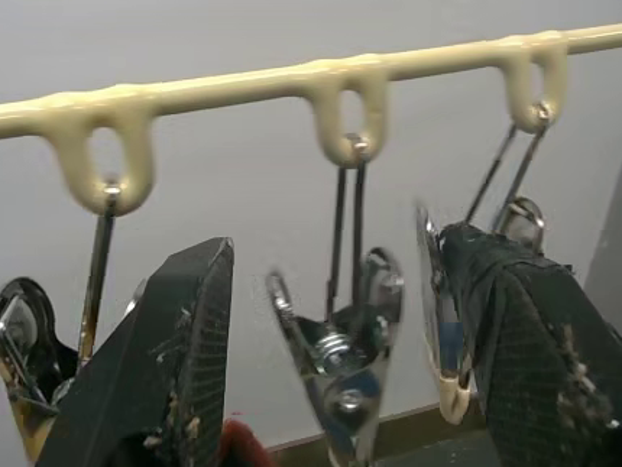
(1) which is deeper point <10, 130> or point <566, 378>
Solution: point <10, 130>
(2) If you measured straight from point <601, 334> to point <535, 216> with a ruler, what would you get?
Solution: 15.3 centimeters
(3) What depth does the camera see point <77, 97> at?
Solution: 12.8 centimeters
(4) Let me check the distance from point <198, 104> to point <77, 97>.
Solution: 2.9 centimeters
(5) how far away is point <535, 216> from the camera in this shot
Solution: 21.2 centimeters
